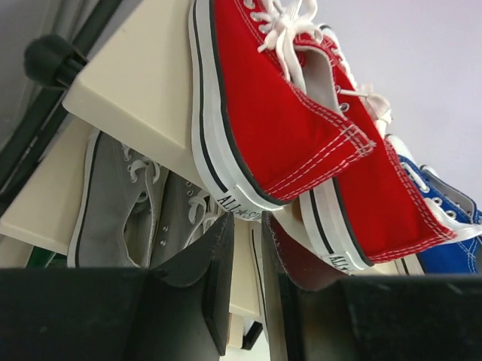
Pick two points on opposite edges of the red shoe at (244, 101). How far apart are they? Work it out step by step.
Real span ~ 8.9 cm
Opposite edges: (193, 122), (330, 66)
Apparent span = sqrt((330 - 193)**2 + (122 - 66)**2) = 148 px
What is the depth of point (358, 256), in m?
0.169
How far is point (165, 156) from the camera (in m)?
0.165
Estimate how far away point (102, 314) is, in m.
0.031
